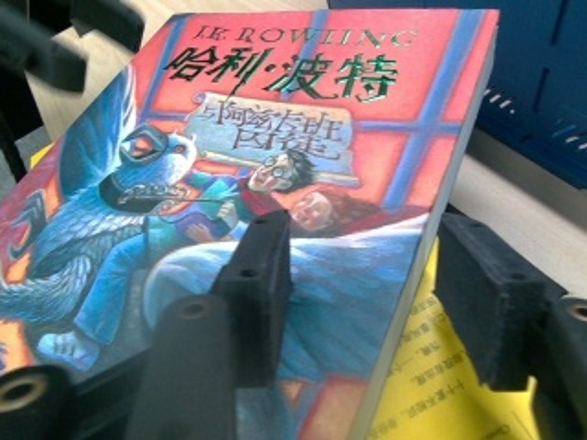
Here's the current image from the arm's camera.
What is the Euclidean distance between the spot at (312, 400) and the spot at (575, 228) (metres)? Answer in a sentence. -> The actual distance between the spot at (312, 400) and the spot at (575, 228) is close to 0.16 metres.
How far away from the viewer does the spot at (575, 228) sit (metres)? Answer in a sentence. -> The distance between the lens and the spot at (575, 228) is 0.17 metres.
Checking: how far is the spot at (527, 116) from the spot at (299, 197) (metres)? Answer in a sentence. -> The distance of the spot at (527, 116) from the spot at (299, 197) is about 0.14 metres.
